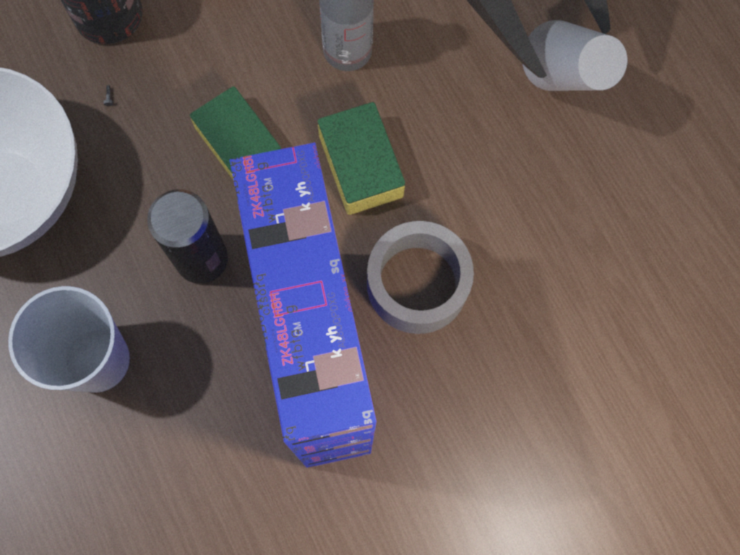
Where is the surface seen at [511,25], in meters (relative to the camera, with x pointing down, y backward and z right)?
(-0.233, -0.869, 0.131)

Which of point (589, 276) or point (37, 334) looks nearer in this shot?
point (37, 334)

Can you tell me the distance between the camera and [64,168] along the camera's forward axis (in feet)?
3.08

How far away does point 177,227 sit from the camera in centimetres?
80.8

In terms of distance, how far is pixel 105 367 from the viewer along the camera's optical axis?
0.81m

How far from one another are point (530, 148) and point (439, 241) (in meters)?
0.16

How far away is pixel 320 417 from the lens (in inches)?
24.42

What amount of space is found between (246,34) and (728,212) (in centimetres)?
53.6

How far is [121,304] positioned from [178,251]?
141 mm

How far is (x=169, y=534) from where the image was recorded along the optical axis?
872 millimetres

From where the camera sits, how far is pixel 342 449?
77.1 centimetres

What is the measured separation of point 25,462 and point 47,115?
1.110 ft

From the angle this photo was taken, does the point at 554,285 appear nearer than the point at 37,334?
No

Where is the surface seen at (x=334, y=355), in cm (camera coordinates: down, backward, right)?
(5.2, -63.1, -2.4)

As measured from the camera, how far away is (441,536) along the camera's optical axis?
87.4 centimetres

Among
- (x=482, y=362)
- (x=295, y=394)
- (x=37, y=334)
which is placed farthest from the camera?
(x=482, y=362)

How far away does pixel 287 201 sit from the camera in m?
0.66
